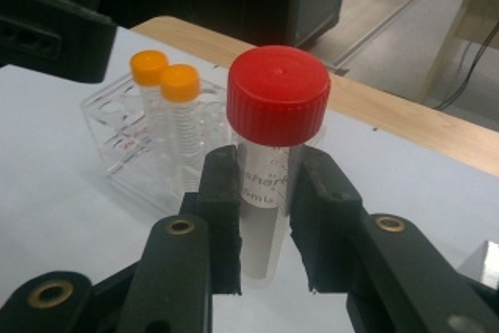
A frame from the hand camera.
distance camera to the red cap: 63 mm.
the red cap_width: 19 mm.
